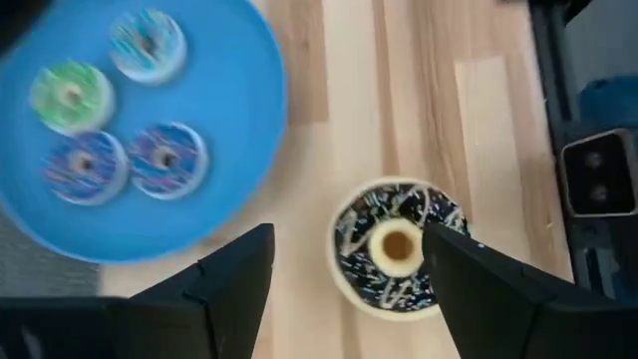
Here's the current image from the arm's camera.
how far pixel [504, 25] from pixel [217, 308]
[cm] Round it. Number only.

21

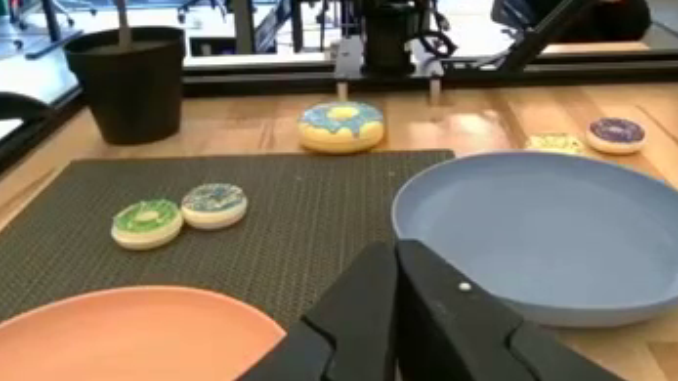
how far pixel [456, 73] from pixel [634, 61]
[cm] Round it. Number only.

20

